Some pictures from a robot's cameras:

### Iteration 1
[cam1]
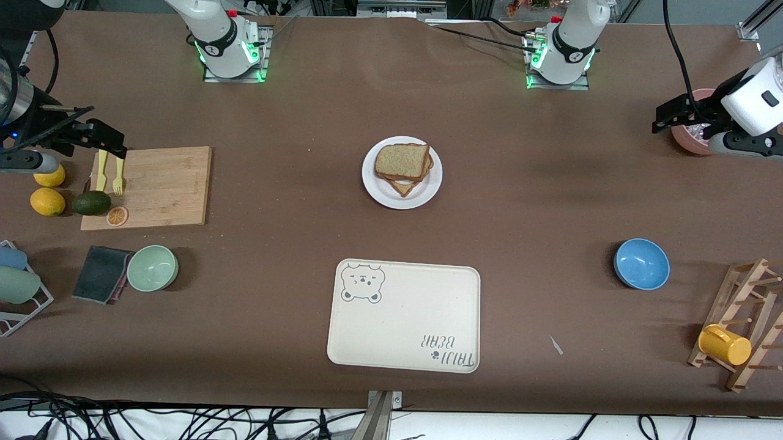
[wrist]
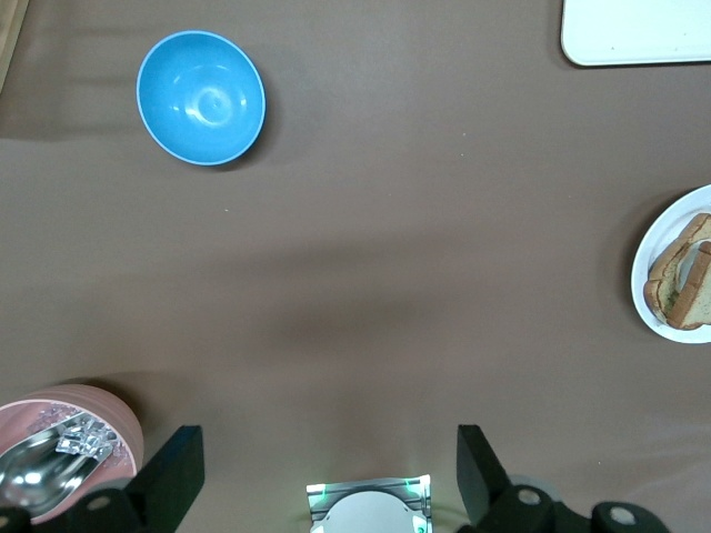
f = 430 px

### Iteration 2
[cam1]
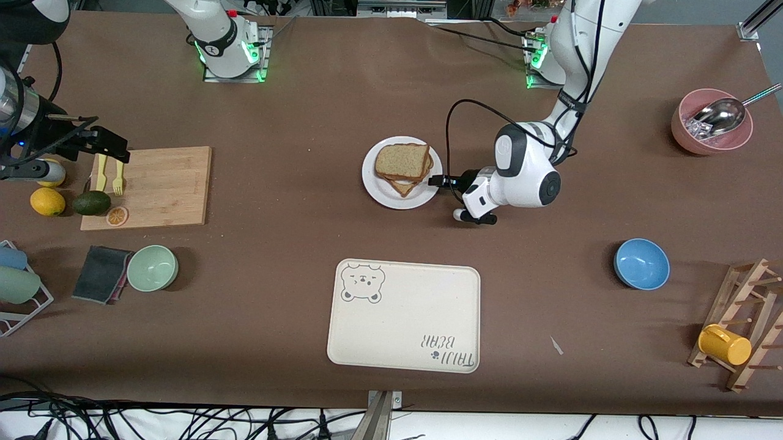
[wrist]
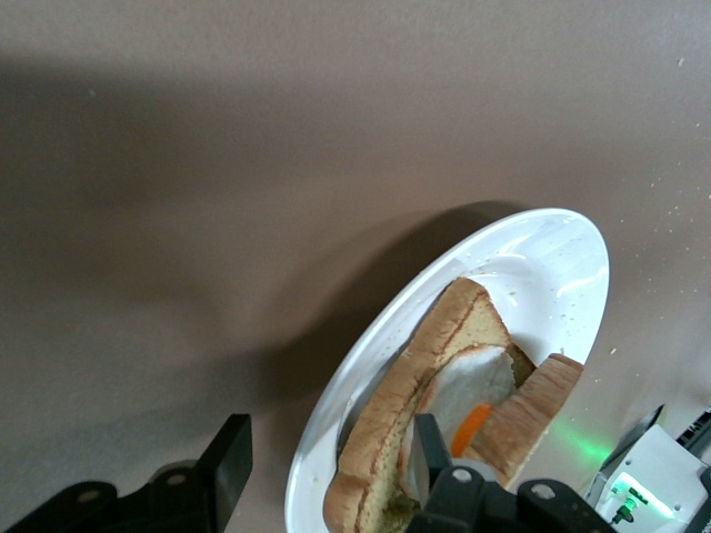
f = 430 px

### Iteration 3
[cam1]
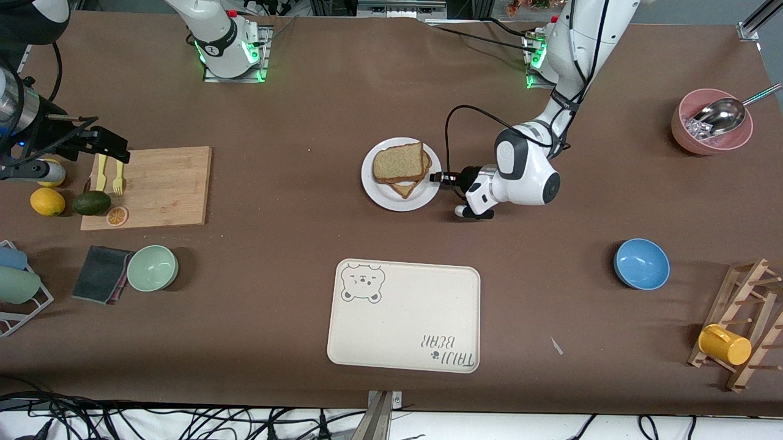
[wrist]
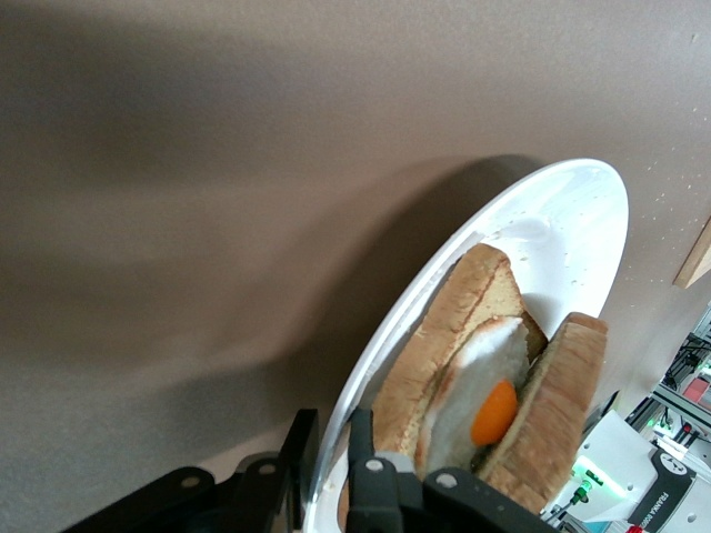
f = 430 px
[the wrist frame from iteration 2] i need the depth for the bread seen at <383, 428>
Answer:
That's 196 mm.
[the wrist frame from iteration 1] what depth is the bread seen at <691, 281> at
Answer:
Estimated at 530 mm.
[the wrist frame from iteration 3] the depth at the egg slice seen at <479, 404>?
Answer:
It's about 188 mm away.
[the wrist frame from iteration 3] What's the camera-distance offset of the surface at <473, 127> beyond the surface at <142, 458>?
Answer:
32 mm, approximately.
